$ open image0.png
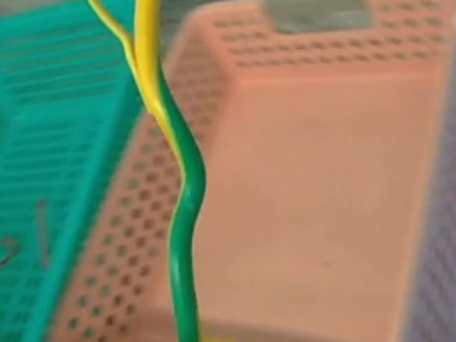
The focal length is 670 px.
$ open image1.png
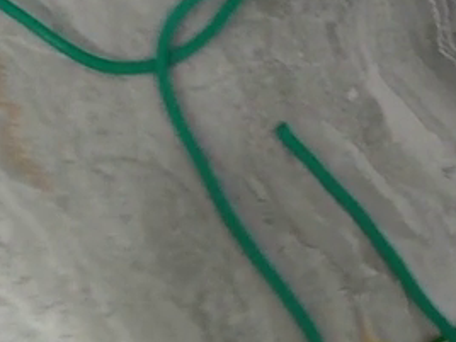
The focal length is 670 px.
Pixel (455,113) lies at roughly 0.154 m from the camera.
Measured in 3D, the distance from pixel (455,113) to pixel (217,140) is 0.054 m.
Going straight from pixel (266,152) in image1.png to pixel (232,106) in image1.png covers 0.013 m.
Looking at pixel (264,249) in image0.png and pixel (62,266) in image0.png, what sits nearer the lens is pixel (62,266) in image0.png.
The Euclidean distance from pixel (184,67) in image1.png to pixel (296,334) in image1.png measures 0.065 m.
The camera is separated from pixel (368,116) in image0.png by 0.503 m.
